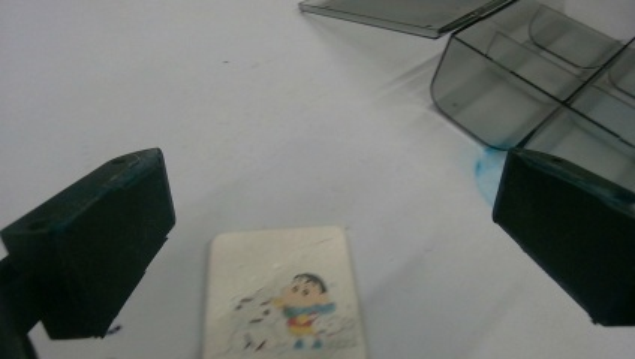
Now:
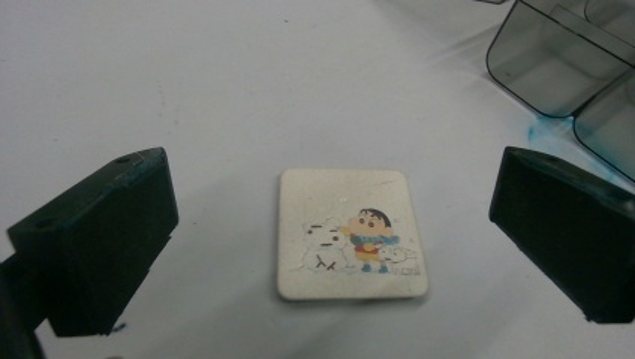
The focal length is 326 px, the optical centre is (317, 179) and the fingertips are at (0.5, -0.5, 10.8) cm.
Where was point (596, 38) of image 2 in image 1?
[528, 69]
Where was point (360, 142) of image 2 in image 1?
[298, 196]
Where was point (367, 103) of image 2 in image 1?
[308, 149]
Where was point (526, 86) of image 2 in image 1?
[473, 116]
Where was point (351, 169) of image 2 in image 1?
[286, 229]
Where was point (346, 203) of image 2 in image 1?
[279, 269]
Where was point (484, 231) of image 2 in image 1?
[429, 285]
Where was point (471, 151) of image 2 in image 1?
[416, 195]
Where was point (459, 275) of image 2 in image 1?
[400, 340]
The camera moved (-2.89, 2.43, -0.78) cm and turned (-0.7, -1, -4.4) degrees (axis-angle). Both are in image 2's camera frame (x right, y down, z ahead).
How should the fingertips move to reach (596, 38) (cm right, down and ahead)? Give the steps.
Same point in image 1: (528, 69)
Lens distortion: small
Without the rotation = (528, 69) rotated by (0.7, 1, 4.4) degrees = (545, 80)
Shift in x = 545 - 596 = -51 px
Pixels from centre = 545 - 317 = 228 px
Depth = (focal length * move right - pixels from centre * move ahead) / shift = (326 * (-2.89) - 228 * (-0.78)) / (-51) = (-942.14 - (-177.84)) / (-51) = -764.3 / (-51) = 15.0 cm
Right of the camera: about 13.0 cm
Down from the camera: about -6.6 cm
Offset = (right, down, depth) - fingertips = (13.0, -6.6, 15.0) - (0.5, -0.5, 10.8) = (12.5, -6.1, 4.2) cm
Between the fingers? no
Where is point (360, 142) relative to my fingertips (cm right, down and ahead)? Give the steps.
Same point in image 1: (298, 196)
Lens distortion: small
Without the rotation = (298, 196) rotated by (0.7, 1, 4.4) degrees = (303, 191)
Shift in x = 303 - 360 = -57 px
Pixels from centre = 303 - 317 = -14 px
Depth = (focal length * move right - pixels from centre * move ahead) / shift = (326 * (-2.89) - (-14) * (-0.78)) / (-57) = (-942.14 - 10.92) / (-57) = -953.06 / (-57) = 16.7 cm
Right of the camera = (x - centre x) * depth / focal length = (360 - 317) * 16.7 / 326 = 2.2 cm
Down from the camera = (y - centre y) * depth / focal length = (142 - 179) * 16.7 / 326 = -1.9 cm
Offset = (right, down, depth) - fingertips = (2.2, -1.9, 16.7) - (0.5, -0.5, 10.8) = (1.7, -1.4, 5.9) cm
Between the fingers? no
